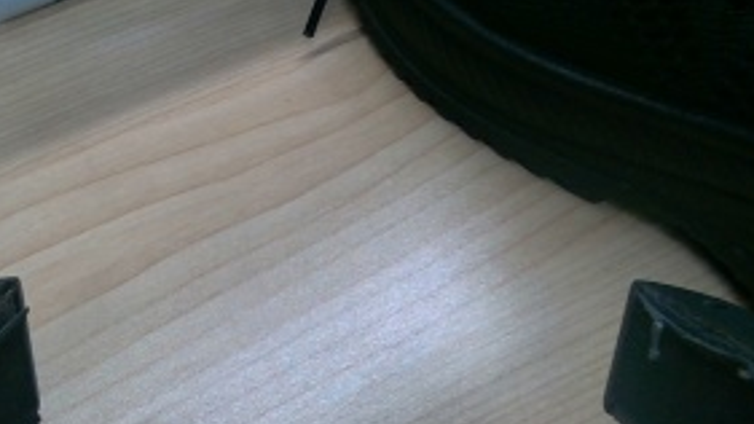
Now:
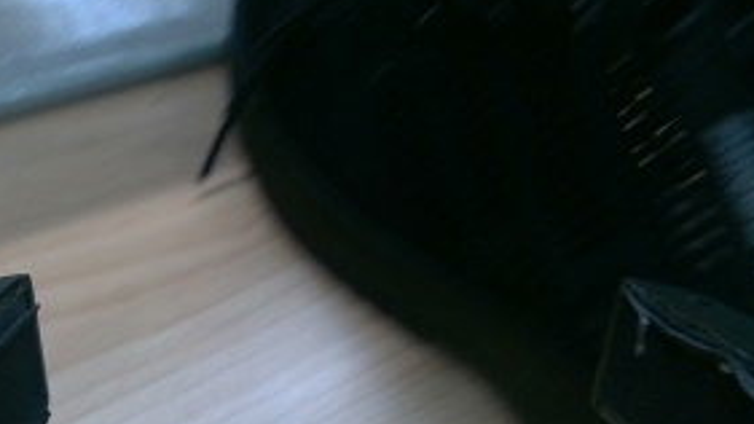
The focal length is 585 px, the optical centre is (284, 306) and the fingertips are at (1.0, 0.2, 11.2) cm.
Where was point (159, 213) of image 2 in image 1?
[264, 77]
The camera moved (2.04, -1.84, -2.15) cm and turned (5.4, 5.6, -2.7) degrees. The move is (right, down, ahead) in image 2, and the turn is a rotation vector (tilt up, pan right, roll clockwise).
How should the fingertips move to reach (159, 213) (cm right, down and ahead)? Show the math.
In image 1: (264, 77)
Lens distortion: small
Corrected for the turn = (264, 77) rotated by (-5.4, -5.6, 2.7) degrees = (217, 135)
Disparity in y = 135 − 213 = -78 px
Pixels from centre = 135 − 306 = -171 px
Depth = (focal length × move down − pixels from centre × move ahead) / disparity = (585 × (-1.84) − (-171) × (-2.15)) / (-78) = (-1076.4 − 367.65) / (-78) = -1444.05 / (-78) = 18.5 cm
Right of the camera = (x − centre x) × depth / focal length = (159 − 284) × 18.5 / 585 = -4.0 cm
Down from the camera = (y − centre y) × depth / focal length = (213 − 306) × 18.5 / 585 = -2.9 cm
Offset = (right, down, depth) − fingertips = (-4.0, -2.9, 18.5) − (1.0, 0.2, 11.2) = (-5.0, -3.1, 7.3) cm
If I closed now, would that point be between the fingertips? no
